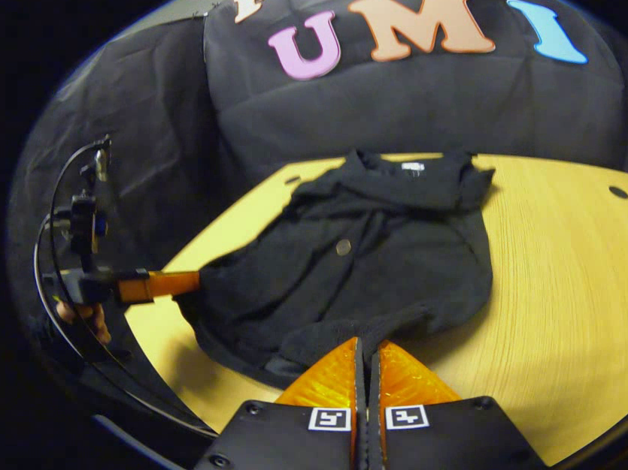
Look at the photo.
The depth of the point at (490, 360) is 161 mm.
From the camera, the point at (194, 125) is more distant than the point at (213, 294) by 567 mm.
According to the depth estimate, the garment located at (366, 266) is 327 mm from the camera.
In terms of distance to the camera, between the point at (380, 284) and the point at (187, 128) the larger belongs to the point at (187, 128).
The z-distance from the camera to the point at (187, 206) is 1025 mm.
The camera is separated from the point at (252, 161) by 989 mm.
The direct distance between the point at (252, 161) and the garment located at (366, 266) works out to 846 mm.
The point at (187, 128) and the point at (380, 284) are 1054 mm apart.
